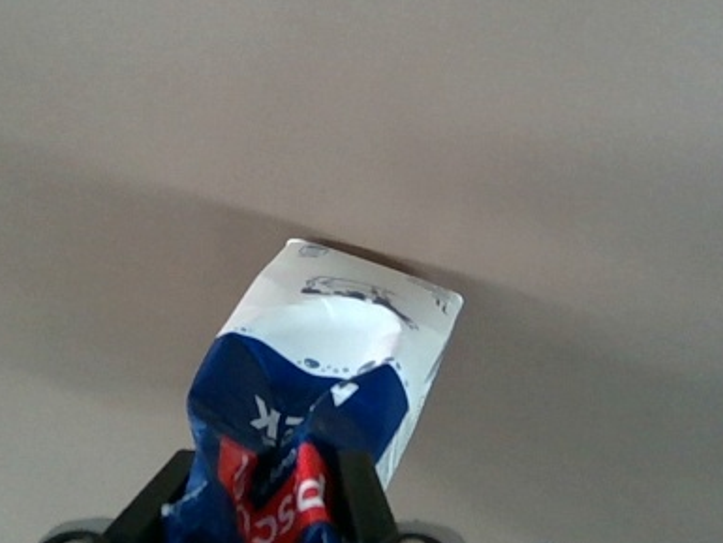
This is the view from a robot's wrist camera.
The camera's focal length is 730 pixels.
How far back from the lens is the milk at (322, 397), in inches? 6.3 inches
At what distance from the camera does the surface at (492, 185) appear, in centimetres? 29.9 centimetres
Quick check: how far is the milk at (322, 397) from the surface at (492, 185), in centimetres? 16.5 centimetres
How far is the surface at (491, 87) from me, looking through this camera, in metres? 0.284 metres
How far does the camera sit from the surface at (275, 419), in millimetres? 151 millimetres
